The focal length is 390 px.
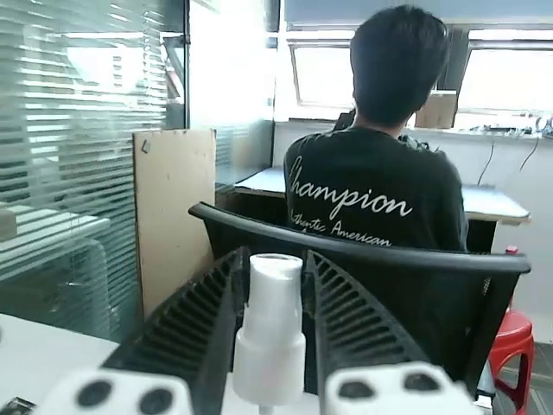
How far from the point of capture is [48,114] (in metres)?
0.948

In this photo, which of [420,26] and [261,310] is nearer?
[261,310]

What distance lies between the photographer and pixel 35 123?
0.918 meters

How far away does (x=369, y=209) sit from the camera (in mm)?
811

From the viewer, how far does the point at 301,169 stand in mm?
889

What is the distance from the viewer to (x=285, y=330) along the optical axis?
0.137 metres

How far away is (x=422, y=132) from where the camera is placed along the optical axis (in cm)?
202.5

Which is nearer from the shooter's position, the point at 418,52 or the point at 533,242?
the point at 418,52

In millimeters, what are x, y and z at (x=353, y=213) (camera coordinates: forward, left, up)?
(823, -172, -22)

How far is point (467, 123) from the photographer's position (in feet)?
6.667

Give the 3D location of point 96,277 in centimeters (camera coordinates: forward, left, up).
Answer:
(111.1, 49.5, -21.2)

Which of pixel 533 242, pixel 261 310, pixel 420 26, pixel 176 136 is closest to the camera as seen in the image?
pixel 261 310

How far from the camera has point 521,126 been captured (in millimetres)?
1946

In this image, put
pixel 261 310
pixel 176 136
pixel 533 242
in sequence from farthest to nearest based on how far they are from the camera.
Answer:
pixel 533 242 > pixel 176 136 > pixel 261 310

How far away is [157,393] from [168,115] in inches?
54.10

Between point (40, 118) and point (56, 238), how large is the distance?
0.295 meters

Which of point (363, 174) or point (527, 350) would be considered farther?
point (527, 350)

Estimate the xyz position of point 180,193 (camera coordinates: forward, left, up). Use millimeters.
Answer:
(1246, 291, 30)

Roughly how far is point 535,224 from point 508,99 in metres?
0.630

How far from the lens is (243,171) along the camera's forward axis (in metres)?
1.943

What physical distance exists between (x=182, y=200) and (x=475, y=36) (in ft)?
5.557

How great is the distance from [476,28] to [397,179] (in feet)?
5.321

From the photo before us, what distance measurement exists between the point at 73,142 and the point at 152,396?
1.081 meters
